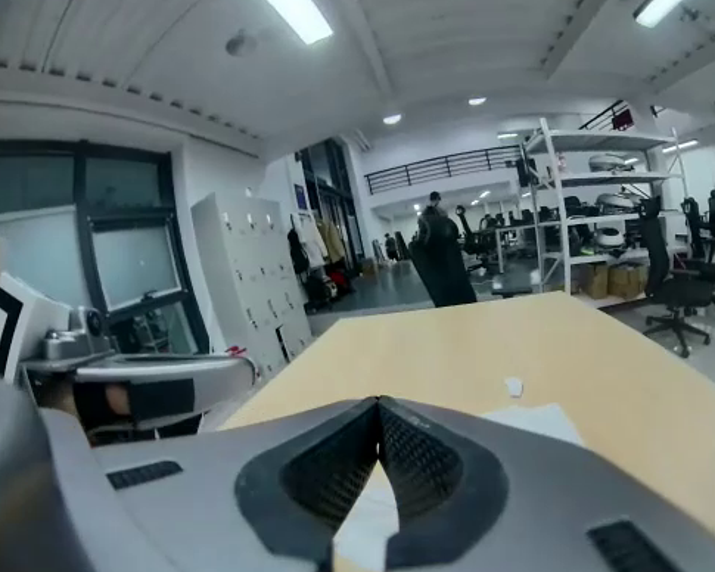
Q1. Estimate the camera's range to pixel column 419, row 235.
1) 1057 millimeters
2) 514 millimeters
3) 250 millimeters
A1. 1)

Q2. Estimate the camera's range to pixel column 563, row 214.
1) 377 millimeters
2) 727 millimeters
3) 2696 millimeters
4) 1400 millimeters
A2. 4)

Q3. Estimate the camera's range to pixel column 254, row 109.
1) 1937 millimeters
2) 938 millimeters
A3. 1)

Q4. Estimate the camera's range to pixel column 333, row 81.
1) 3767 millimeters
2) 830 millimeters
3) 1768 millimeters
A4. 3)

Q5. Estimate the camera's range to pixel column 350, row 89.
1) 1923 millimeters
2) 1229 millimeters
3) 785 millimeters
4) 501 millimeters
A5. 1)

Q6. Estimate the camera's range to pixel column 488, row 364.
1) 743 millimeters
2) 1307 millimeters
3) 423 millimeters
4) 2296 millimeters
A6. 3)

